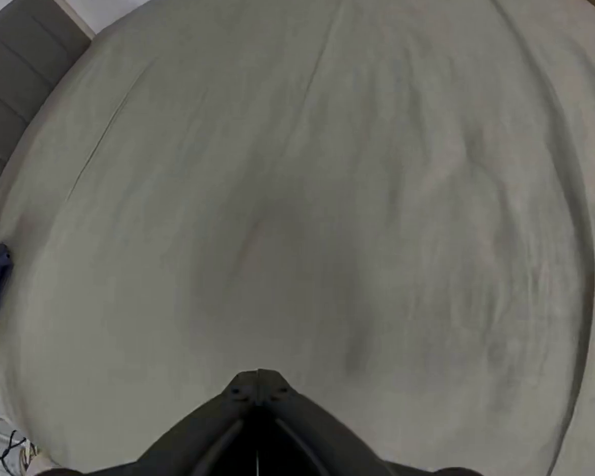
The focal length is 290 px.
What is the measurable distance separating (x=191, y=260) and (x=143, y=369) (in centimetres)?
8.4

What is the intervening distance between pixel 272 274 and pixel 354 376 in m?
0.075

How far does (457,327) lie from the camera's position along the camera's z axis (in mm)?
134

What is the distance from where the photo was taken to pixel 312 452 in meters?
0.059

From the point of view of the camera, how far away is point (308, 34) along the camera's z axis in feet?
0.899

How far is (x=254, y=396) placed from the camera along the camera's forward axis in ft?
0.273

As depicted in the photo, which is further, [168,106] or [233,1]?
[233,1]

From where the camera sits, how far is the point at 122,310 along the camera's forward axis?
0.610 ft

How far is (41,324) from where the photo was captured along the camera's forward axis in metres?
0.204

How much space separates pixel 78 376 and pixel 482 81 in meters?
0.420

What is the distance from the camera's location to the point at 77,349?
181 millimetres

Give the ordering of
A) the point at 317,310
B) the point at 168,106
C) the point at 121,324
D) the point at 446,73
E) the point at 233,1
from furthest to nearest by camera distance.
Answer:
the point at 233,1, the point at 168,106, the point at 446,73, the point at 121,324, the point at 317,310

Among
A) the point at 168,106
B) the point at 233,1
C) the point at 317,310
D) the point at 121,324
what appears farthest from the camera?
the point at 233,1

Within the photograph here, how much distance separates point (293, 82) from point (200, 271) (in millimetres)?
185

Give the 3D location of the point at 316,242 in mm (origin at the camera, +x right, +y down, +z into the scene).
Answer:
(11, 2, 173)

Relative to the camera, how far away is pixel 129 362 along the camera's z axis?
0.167m

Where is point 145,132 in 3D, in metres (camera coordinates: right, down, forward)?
(-0.161, -0.119, 0.272)

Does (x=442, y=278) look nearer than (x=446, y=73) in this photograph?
Yes

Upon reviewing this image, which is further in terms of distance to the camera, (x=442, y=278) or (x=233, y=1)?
(x=233, y=1)

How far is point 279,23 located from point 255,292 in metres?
0.332

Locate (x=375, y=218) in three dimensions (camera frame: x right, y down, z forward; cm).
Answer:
(4.7, -1.2, 17.0)

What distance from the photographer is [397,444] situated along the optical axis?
116mm

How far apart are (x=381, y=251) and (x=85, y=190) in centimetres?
30.8
